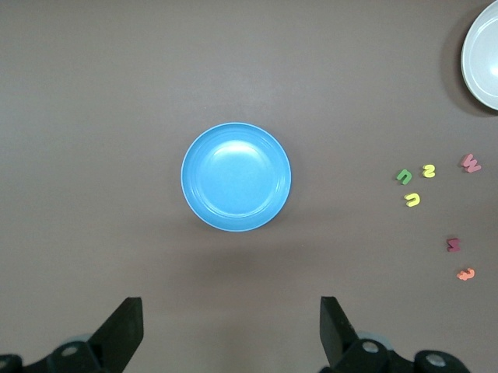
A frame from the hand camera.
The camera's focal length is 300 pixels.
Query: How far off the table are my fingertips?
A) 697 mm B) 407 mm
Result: B
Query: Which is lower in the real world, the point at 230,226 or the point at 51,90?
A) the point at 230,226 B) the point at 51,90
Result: B
